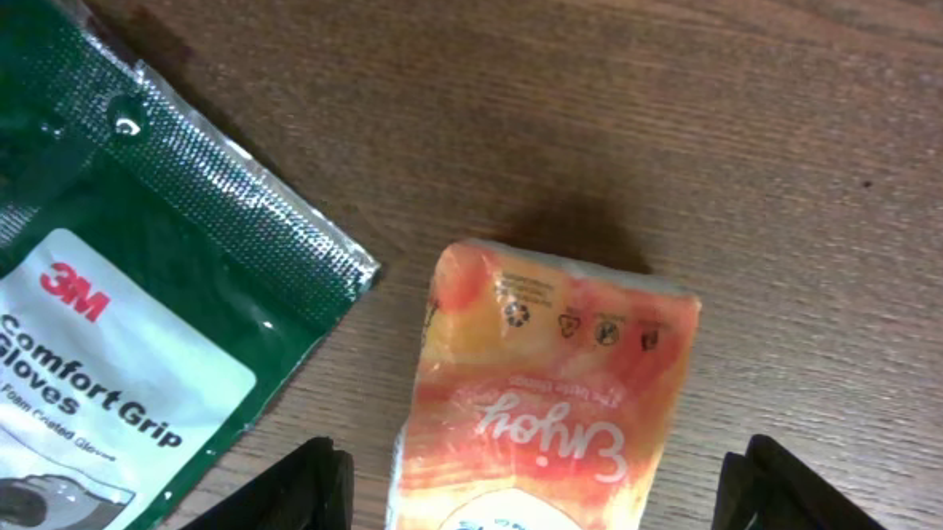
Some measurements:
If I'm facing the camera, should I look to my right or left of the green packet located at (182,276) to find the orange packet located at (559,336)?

Left.

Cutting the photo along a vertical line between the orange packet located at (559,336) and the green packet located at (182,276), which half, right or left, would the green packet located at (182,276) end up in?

Left.

